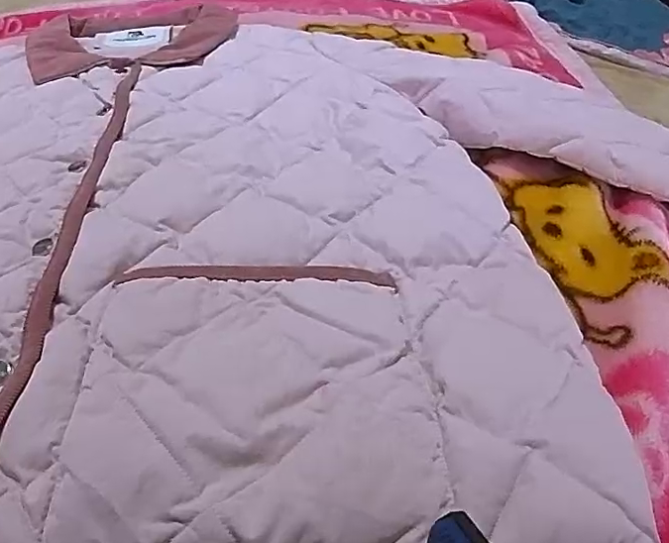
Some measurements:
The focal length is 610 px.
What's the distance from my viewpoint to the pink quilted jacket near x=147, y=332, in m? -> 0.27 m
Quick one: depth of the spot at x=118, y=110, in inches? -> 19 in
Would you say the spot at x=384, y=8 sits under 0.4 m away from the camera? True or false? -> false
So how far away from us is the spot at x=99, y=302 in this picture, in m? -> 0.29 m
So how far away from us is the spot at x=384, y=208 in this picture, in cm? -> 37 cm
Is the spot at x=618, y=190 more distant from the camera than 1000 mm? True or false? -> false
